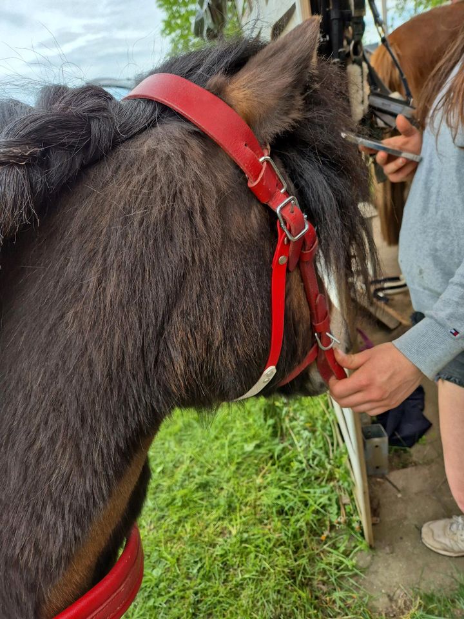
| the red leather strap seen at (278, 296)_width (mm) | 16 |
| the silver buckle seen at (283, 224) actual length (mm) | 47 |
